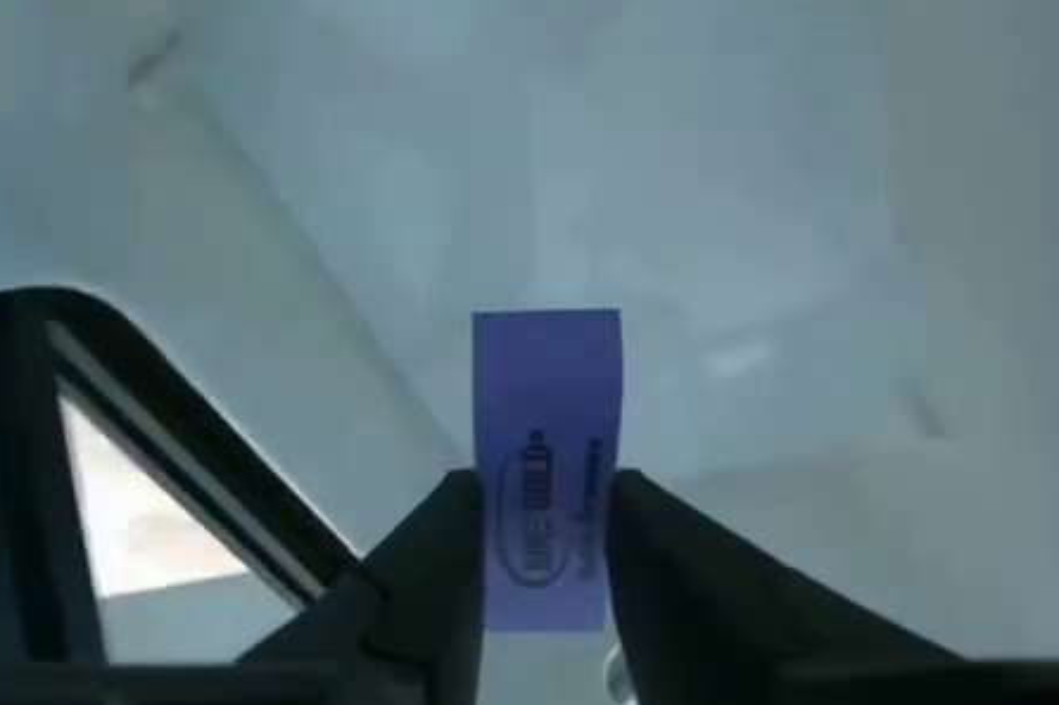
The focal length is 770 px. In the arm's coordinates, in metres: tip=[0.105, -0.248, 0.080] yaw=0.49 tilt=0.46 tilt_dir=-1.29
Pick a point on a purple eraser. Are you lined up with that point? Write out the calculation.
Purple eraser: pixel (547, 416)
Where the gripper would land: (547, 509)
Gap right in the picture: about -0.002 m
Gap up in the picture: about 0.018 m
Picture right, in the arm's axes = (cos(yaw), sin(yaw)) = (cos(0.49), sin(0.49)) = (0.882, 0.471)
Picture up, in the arm's axes = (-sin(yaw), cos(yaw)) = (-0.471, 0.882)
Move = gap right * picture right + gap up * picture up = -0.002 * (0.882, 0.471) + 0.018 * (-0.471, 0.882) = (-0.010, 0.015) m
Goal = tip + move = (0.105, -0.248) + (-0.010, 0.015) = (0.095, -0.233) m
Length of the move = sqrt((-0.010)^2 + 0.015^2) = 0.018 m
Lined up (within 0.02 m)? 0.018 < 0.02, so yes
